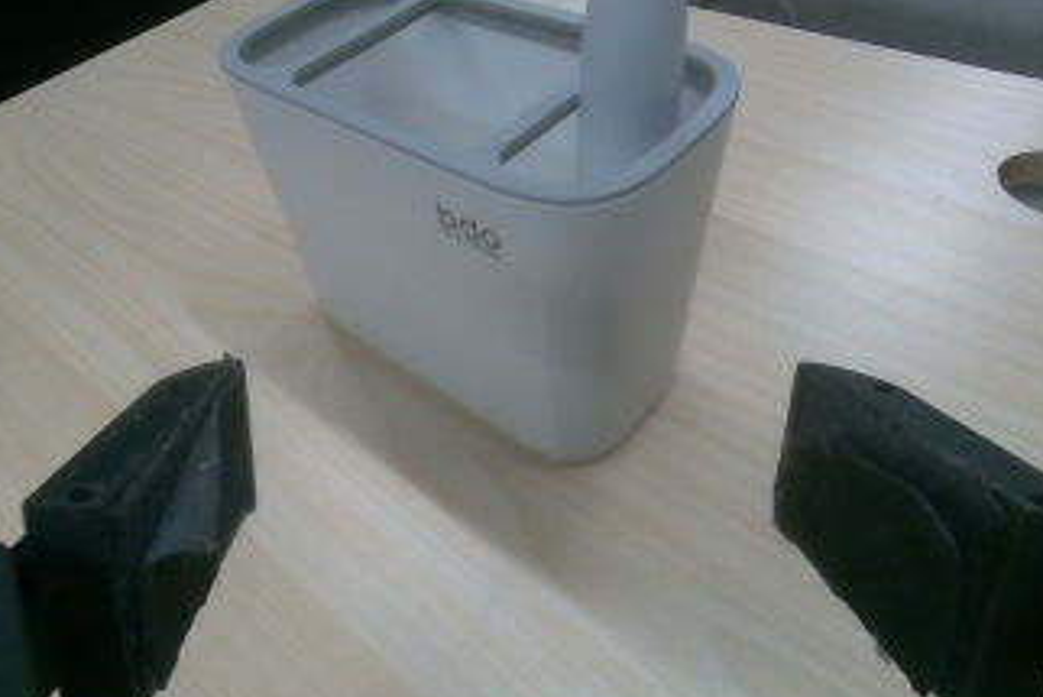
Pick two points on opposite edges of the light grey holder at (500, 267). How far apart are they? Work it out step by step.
Real span ≈ 14.0 cm
Opposite edges: (265, 161), (695, 268)
Apparent span = √((695 - 265)² + (268 - 161)²) = 443 px
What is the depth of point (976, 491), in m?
0.067
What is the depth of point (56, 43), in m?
0.710
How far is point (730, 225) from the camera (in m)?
0.307
